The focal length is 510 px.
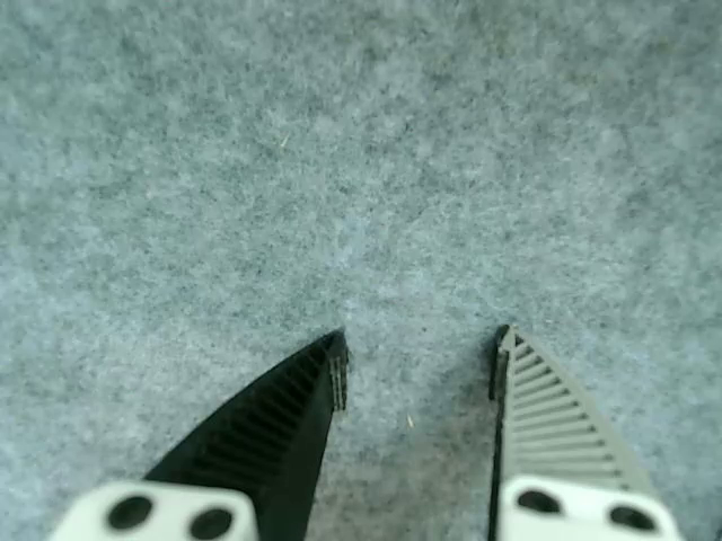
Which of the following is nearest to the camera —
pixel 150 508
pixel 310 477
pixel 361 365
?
pixel 150 508

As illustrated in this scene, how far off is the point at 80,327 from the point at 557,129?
0.14 metres

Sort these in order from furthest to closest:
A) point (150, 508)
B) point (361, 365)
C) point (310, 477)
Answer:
point (361, 365) > point (310, 477) > point (150, 508)

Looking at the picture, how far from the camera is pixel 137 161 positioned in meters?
0.14

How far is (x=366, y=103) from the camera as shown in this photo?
0.13 metres

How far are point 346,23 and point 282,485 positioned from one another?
10.8 centimetres

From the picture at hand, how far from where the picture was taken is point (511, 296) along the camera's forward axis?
0.14m

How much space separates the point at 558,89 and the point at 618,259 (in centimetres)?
4.9

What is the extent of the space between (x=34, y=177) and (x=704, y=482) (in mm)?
217

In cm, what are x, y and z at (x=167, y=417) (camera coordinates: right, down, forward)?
(-5.8, 4.6, 15.5)

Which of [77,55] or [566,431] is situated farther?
[77,55]

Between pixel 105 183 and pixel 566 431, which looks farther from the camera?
pixel 105 183

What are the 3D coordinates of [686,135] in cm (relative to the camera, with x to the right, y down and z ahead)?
(8.6, -3.4, 13.3)

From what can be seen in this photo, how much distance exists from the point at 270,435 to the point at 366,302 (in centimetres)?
5.7

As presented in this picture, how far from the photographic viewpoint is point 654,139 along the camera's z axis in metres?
0.13

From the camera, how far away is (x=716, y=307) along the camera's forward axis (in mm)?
144

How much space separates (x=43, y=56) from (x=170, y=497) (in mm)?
118

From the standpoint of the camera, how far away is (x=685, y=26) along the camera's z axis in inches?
4.99

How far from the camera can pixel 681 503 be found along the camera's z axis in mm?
160

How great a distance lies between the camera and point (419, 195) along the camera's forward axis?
13.8 centimetres

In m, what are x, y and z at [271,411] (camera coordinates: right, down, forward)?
(-0.017, 0.029, 0.103)

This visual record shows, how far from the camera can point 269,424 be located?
0.324 feet
